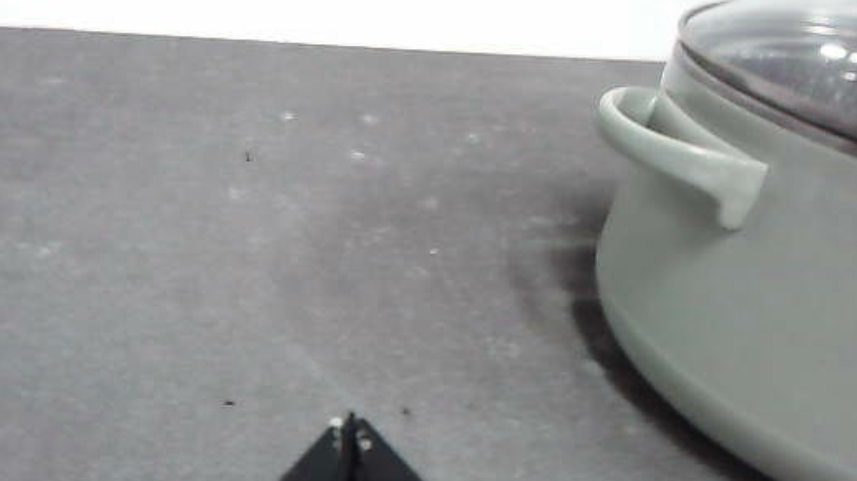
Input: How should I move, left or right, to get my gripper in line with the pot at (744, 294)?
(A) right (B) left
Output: A
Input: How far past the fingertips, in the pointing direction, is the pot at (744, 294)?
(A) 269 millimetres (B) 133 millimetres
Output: B
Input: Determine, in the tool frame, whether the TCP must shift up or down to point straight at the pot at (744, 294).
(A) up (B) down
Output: B
